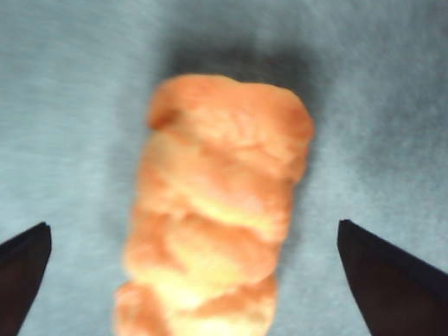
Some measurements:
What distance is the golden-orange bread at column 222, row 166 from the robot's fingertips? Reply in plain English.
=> Straight-line range from the fingertips to the golden-orange bread at column 222, row 166: 0.023 m.
